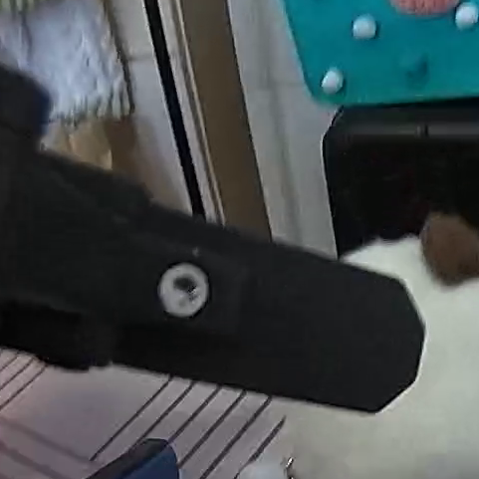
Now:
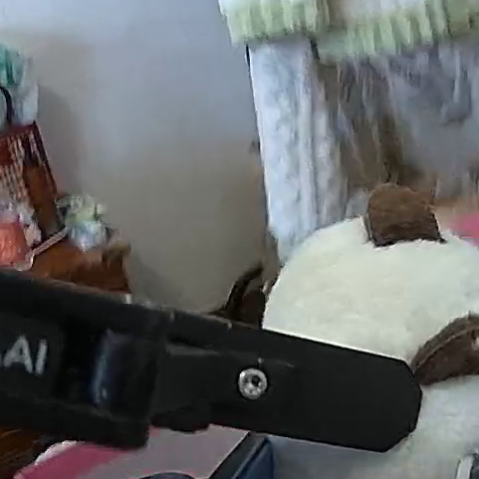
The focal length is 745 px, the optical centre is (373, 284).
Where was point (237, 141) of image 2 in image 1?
out of view
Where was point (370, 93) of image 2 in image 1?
out of view
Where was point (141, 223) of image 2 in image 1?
out of view
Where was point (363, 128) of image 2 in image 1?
out of view
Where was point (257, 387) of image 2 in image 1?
on the gripper
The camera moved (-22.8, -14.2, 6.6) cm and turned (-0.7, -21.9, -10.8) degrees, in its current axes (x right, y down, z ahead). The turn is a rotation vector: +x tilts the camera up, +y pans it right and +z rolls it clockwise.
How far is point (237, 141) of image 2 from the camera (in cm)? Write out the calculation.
Match in image 1: out of view, so can't triangulate
Depth ≈ 154.2 cm
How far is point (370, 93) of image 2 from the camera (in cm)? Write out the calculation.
Match in image 1: out of view, so can't triangulate
Depth ≈ 152.1 cm
